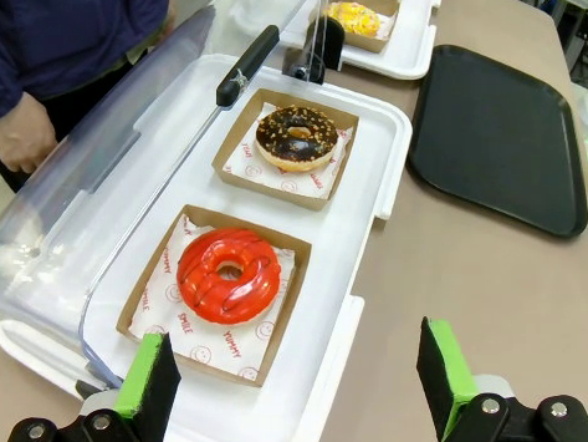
Operator: Which is the closer of the two, point [505, 91] or the shallow brown cardboard tray @ [188, 357]? Answer in JSON.
Robot: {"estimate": "shallow brown cardboard tray @ [188, 357]"}
Operator: Is the white serving tray @ [301, 394] more in the foreground than point [525, 113]? Answer in JSON.
Robot: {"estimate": true}
Operator: What's the depth to point [134, 36]? (in cm) Answer in JSON.
Robot: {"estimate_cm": 62.1}
Operator: If you measured straight from the shallow brown cardboard tray @ [188, 357] to the white serving tray @ [301, 394] with a ruler, what would you get? (in cm) Answer in JSON.
Robot: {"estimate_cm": 9.9}
Operator: Say how far point [208, 135] is from point [134, 36]. (in cm) Answer in JSON.
Robot: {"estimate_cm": 24.5}
Operator: How far is it from point [545, 370] over to point [81, 401]? (in cm) Answer in JSON.
Robot: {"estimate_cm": 44.5}
Operator: Does point [208, 135] or point [173, 151] sit farther from the camera? Answer in JSON.
Robot: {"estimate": "point [208, 135]"}
Operator: I want the depth gap: how far behind point [81, 401] is point [545, 370]? (in cm) Answer in JSON.
Robot: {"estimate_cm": 5.8}
